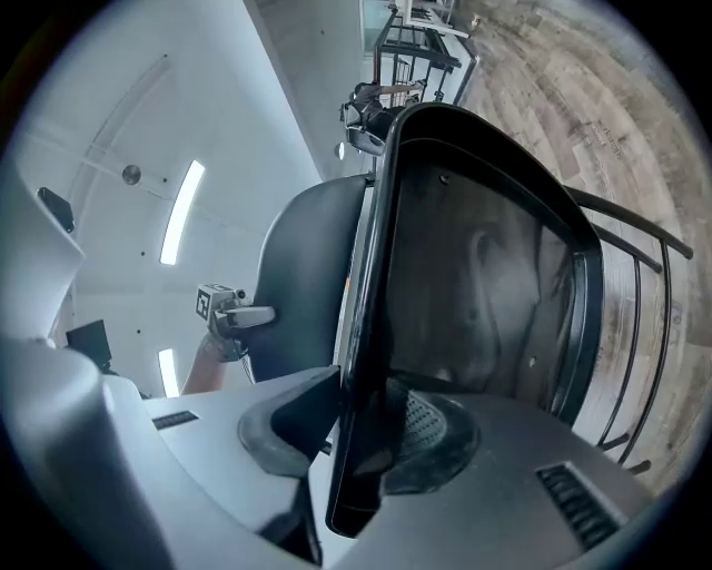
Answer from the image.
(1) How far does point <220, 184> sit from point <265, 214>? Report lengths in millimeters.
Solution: approx 1506 millimeters
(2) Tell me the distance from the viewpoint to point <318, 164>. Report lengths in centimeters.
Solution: Looks like 302.3 centimeters.
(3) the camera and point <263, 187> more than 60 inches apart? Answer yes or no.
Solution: yes
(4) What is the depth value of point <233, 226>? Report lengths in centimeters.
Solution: I'd estimate 284.7 centimeters.
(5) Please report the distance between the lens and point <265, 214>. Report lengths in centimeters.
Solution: Its depth is about 372.2 centimeters.
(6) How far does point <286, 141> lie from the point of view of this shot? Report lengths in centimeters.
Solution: Depth: 222.7 centimeters.
